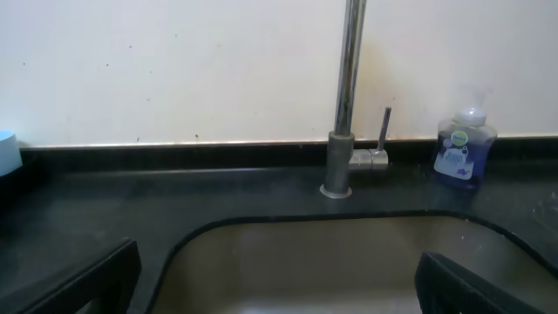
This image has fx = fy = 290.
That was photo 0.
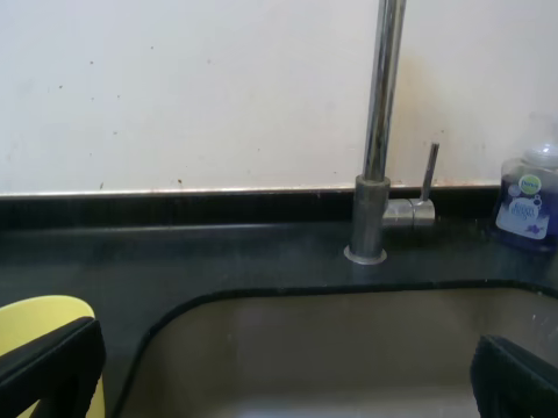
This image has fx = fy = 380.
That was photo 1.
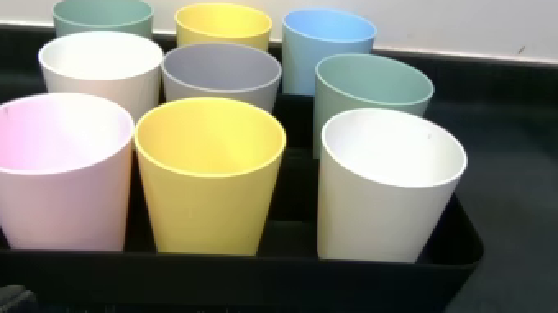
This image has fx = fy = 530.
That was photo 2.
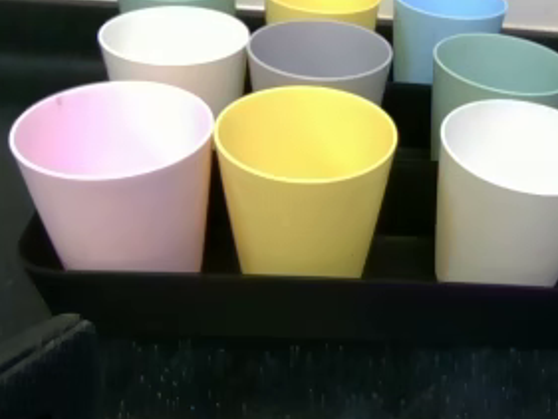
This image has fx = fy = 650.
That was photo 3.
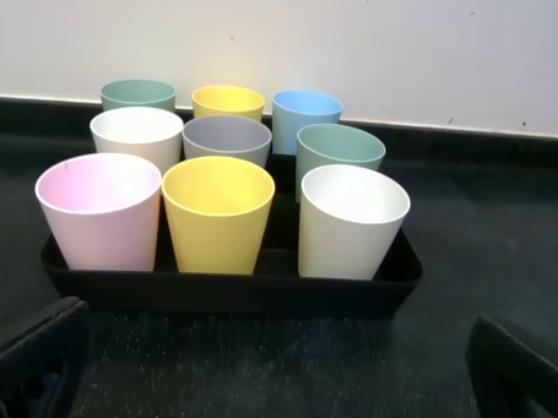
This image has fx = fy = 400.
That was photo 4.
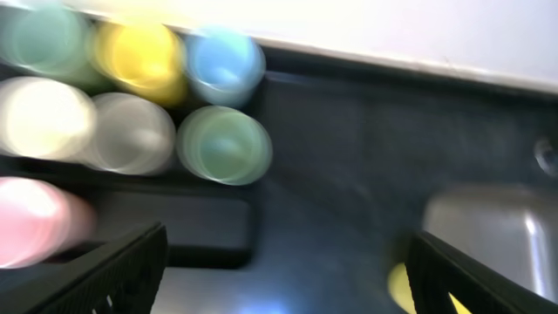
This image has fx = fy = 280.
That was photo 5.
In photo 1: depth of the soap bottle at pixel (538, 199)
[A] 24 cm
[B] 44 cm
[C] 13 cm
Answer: [B] 44 cm
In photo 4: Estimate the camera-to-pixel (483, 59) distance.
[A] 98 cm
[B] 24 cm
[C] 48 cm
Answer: [C] 48 cm
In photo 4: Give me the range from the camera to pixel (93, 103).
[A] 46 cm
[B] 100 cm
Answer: [A] 46 cm
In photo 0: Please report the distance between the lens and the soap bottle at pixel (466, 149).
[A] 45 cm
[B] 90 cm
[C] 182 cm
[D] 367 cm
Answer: [A] 45 cm
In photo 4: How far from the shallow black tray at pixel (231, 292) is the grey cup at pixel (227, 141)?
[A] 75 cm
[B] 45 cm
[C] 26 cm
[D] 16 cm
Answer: [D] 16 cm
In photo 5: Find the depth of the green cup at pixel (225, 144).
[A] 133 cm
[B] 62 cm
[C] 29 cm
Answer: [C] 29 cm
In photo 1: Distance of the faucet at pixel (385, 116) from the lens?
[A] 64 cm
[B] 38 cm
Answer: [B] 38 cm
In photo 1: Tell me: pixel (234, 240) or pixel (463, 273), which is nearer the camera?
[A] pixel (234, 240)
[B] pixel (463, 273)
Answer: [B] pixel (463, 273)
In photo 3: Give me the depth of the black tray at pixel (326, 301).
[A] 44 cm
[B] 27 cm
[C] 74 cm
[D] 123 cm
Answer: [B] 27 cm
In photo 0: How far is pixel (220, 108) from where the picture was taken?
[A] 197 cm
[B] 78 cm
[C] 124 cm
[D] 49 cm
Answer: [D] 49 cm
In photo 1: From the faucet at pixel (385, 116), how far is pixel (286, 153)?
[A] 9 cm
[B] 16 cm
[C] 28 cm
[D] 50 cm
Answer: [B] 16 cm
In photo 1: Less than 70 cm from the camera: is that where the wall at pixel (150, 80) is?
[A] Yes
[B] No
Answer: [A] Yes
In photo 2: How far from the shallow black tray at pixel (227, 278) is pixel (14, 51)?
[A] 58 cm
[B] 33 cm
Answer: [B] 33 cm
